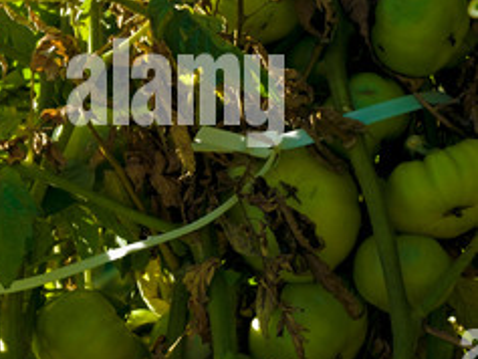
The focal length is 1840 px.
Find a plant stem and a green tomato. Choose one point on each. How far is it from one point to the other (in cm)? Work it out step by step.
Plant stem: at (392, 281), depth ≈ 114.8 cm
Green tomato: at (319, 200), depth ≈ 116.6 cm
Gap across the image ≈ 6.6 cm
Depth gap = 116.6 − 114.8 = 1.8 cm
Distance = √(gap across the image² + depth gap²) = √(6.6² + 1.8²) = 6.8 cm
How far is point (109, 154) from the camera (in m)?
1.164
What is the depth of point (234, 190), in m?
1.158
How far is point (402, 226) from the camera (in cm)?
118.6
